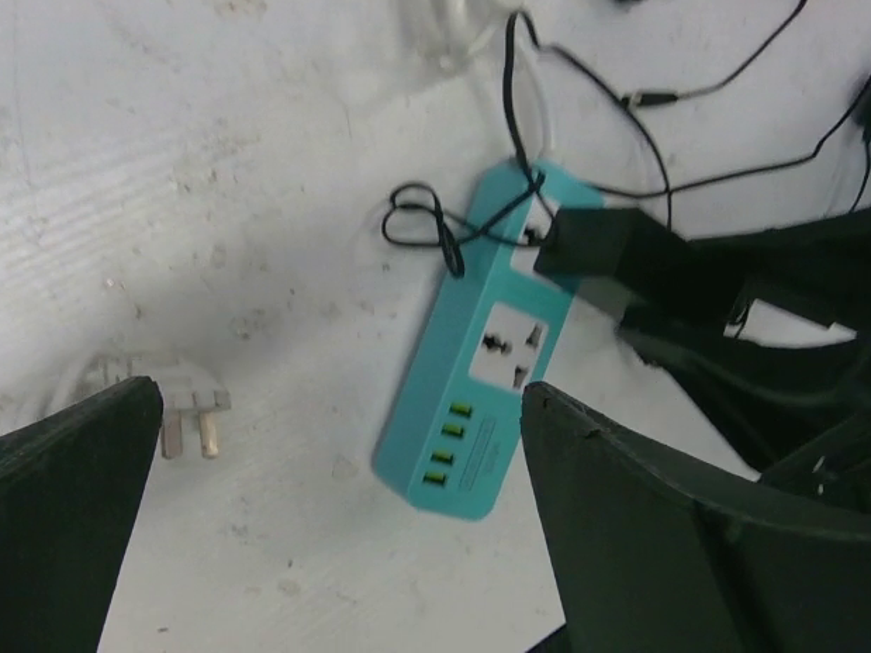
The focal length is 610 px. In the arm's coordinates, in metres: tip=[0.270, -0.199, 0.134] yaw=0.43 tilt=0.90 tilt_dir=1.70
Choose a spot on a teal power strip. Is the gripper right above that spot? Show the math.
Teal power strip: at (493, 325)
Going straight down, the gripper lands at: (250, 351)
Offset right in the image ≈ 0.099 m
Offset up in the image ≈ 0.011 m
Image right, in the arm's axes = (cos(yaw), sin(yaw)) = (cos(0.43), sin(0.43)) = (0.909, 0.417)
Image up, in the arm's axes = (-sin(yaw), cos(yaw)) = (-0.417, 0.909)
Move = offset right × image right + offset up × image up = 0.099 × (0.909, 0.417) + 0.011 × (-0.417, 0.909) = (0.085, 0.051) m
Target = tip + move = (0.270, -0.199) + (0.085, 0.051) = (0.355, -0.148) m
Distance to move = √(0.085² + 0.051²) = 0.099 m
Lined up (within 0.02 m)? 0.099 ≥ 0.02, so no
